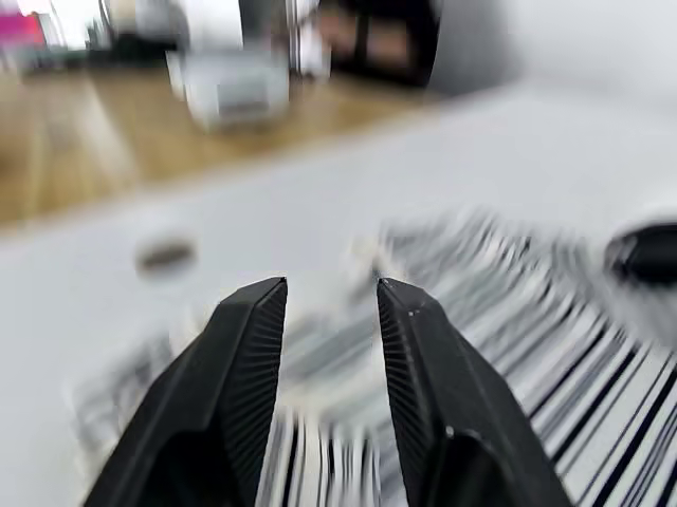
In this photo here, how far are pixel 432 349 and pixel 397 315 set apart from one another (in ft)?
0.04

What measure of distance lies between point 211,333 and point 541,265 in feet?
0.93

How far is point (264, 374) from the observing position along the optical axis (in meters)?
0.07

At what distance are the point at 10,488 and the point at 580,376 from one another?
30.9 centimetres

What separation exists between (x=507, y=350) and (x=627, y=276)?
138mm

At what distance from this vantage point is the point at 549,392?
0.607 feet

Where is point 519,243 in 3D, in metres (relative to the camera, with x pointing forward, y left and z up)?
(0.297, -0.166, 0.027)

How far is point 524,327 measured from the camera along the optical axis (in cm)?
22.1

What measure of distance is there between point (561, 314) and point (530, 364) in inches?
2.28

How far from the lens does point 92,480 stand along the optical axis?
15.1cm

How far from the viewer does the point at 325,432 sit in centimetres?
16.5

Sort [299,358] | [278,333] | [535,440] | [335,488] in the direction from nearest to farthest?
[535,440]
[278,333]
[335,488]
[299,358]

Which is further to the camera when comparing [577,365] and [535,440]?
[577,365]

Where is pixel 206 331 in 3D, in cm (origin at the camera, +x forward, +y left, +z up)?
(6.7, 2.8, -1.2)

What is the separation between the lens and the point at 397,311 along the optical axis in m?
0.07

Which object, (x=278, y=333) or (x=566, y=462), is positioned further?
(x=566, y=462)

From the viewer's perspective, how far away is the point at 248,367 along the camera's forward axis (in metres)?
0.06

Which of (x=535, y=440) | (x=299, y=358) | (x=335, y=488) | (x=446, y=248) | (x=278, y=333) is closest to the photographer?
(x=535, y=440)

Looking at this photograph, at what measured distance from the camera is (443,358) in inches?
2.37

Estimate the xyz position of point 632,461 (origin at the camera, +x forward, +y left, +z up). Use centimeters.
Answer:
(15.4, -14.3, -9.3)

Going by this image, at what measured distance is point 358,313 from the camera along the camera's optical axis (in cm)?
23.3

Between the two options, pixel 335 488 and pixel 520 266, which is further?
pixel 520 266

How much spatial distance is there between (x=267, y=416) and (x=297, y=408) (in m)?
0.11
